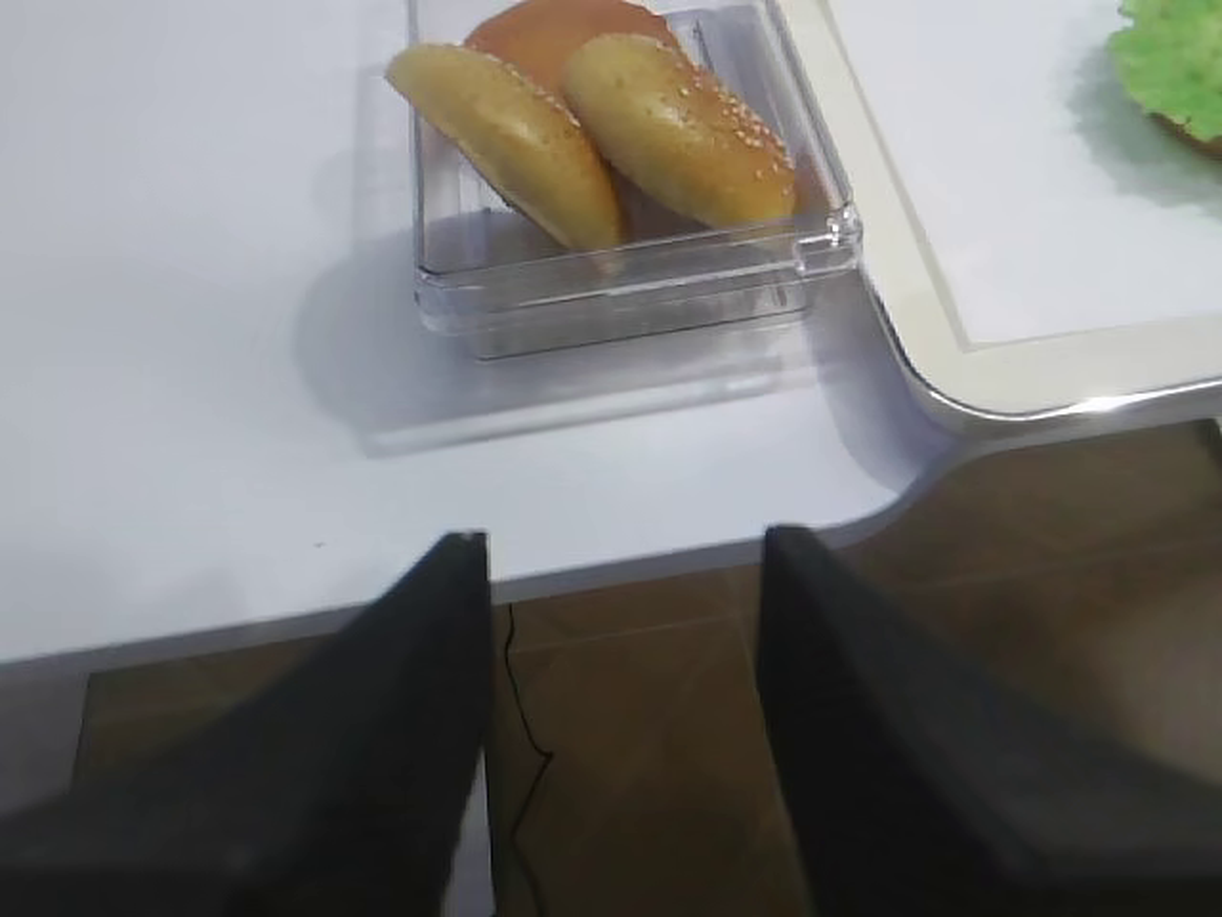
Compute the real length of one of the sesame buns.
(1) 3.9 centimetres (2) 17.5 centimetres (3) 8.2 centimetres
3
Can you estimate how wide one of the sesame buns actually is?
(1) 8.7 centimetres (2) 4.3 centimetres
2
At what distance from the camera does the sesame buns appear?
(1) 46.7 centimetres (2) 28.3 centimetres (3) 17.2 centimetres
2
